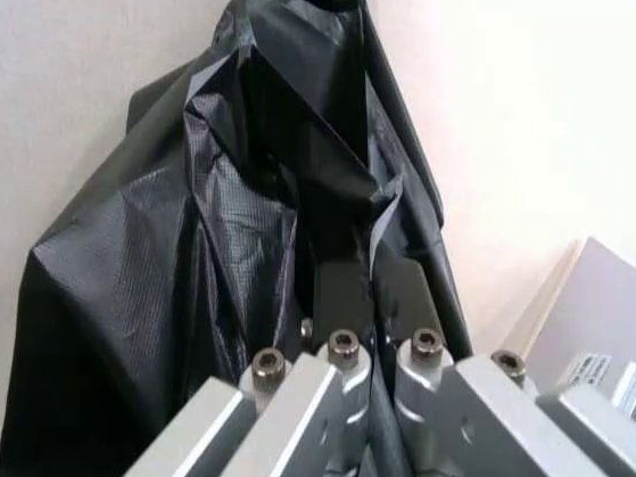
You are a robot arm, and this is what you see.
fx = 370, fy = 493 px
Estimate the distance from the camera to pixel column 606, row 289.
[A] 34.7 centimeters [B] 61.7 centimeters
B
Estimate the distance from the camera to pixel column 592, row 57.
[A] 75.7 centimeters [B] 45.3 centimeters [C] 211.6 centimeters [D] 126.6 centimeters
B
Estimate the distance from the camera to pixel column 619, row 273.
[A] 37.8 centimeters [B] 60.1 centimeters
B
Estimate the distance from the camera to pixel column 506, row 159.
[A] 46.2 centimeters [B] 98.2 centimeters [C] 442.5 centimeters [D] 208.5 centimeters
A
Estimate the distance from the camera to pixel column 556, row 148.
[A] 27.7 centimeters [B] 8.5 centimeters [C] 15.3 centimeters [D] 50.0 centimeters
D
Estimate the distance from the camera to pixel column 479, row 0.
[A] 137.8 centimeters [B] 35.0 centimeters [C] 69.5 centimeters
B
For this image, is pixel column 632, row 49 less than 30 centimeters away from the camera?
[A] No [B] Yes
A
